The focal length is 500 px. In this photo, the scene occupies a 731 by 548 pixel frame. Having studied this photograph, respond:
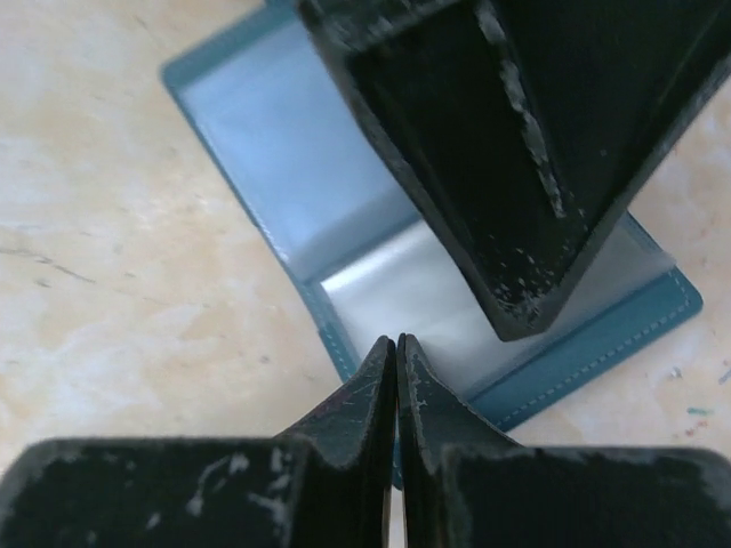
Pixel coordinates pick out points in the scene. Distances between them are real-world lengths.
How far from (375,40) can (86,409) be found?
0.17 meters

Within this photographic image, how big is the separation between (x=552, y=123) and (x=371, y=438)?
0.06m

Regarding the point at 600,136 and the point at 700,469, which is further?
the point at 600,136

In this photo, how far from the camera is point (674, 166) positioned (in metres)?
0.17

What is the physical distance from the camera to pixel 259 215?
0.17 metres

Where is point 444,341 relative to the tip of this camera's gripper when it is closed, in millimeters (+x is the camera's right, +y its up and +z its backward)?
(17, -1, -14)

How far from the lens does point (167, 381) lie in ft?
0.59

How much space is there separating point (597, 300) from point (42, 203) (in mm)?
182

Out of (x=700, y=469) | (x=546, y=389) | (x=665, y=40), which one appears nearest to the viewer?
(x=700, y=469)

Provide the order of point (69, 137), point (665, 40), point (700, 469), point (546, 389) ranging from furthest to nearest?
point (69, 137)
point (546, 389)
point (665, 40)
point (700, 469)

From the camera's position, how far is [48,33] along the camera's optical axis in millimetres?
167

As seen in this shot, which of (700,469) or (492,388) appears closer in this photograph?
(700,469)

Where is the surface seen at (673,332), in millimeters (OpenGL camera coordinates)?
(118, -22, -177)

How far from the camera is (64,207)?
17.2 centimetres

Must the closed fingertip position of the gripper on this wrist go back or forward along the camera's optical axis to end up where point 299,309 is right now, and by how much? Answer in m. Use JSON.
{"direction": "forward", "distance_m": 0.028}

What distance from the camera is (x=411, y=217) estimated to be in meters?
0.17

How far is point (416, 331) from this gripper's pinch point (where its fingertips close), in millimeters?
19

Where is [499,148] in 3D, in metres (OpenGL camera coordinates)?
(0.023, 0.021, -0.082)

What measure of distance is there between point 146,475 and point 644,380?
0.630 feet

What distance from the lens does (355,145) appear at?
164mm

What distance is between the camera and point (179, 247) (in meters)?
0.17

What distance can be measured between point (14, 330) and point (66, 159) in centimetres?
6.1

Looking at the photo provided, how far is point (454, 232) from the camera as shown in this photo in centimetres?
9.5

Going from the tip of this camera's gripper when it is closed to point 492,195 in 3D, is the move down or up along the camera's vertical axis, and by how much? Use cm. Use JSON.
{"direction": "up", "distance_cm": 3.6}

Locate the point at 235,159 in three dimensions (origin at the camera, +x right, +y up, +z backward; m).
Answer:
(-0.042, 0.038, -0.167)

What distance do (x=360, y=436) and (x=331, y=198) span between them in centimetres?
10.3

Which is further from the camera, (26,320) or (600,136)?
(26,320)
